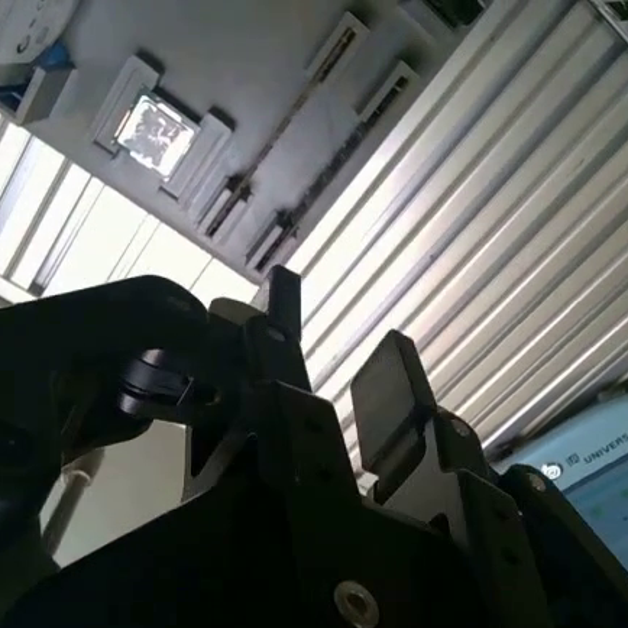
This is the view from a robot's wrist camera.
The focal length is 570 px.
the square silver processor how wide
Report lengths in cm. -> 3.7 cm.
